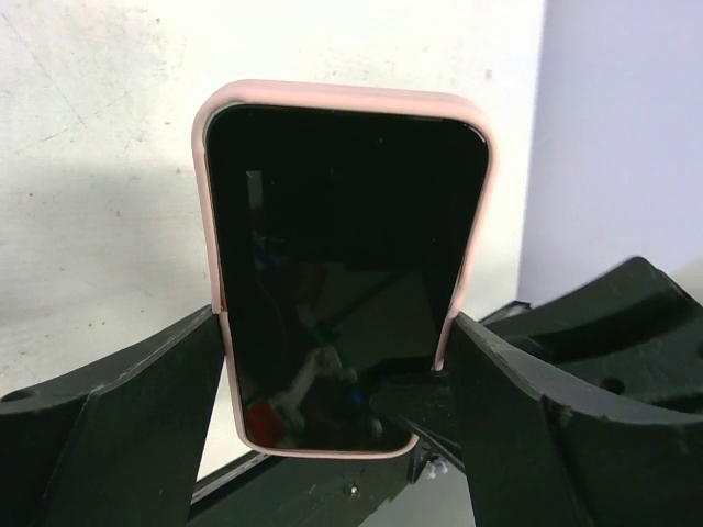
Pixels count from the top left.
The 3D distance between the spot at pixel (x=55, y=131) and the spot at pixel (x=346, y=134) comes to 159 millimeters.
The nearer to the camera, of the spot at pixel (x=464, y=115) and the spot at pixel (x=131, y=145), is the spot at pixel (x=464, y=115).
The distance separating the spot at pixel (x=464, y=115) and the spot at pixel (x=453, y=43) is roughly 400 millimeters.
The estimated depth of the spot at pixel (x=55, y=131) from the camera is 188 millimeters.
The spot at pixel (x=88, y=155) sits 200 millimeters from the camera.
